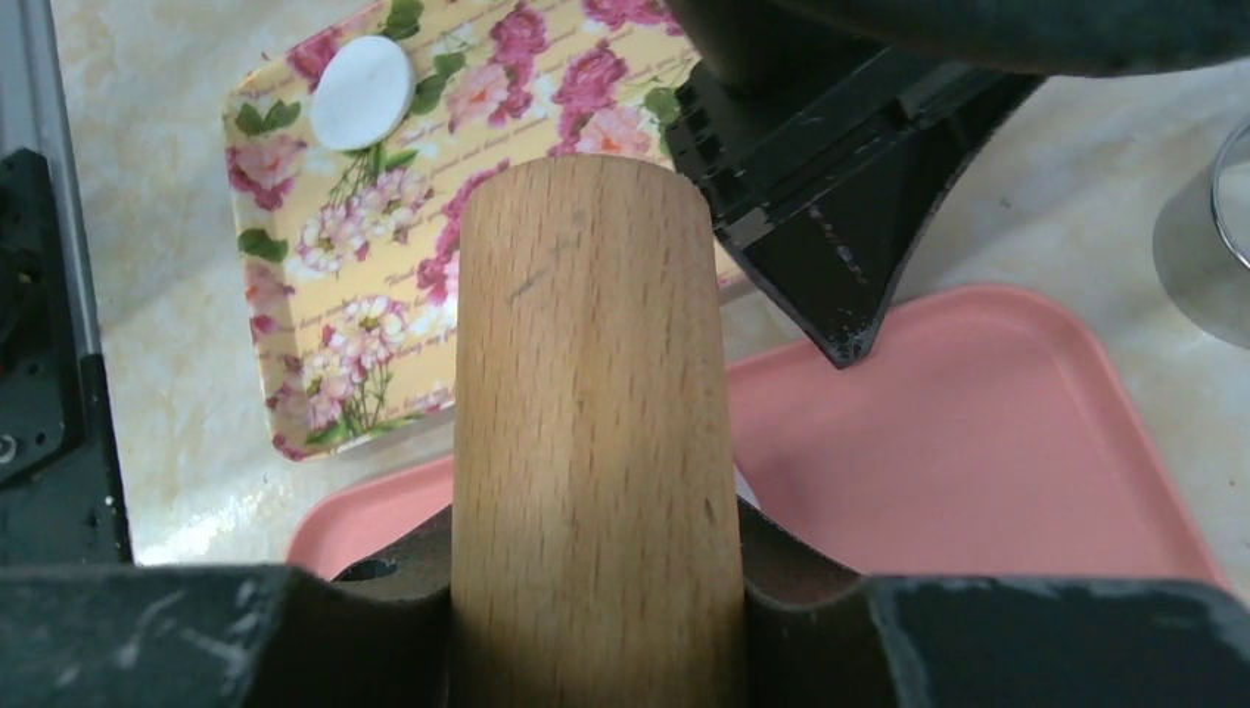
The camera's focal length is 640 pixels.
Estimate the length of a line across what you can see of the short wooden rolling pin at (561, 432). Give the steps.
Real size ≈ 3.1 cm
Edges: (456, 432), (727, 432)
Apparent size = 727 − 456 = 271 px
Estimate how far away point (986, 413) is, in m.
0.209
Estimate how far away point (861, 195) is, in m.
0.171
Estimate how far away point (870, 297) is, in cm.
19.8
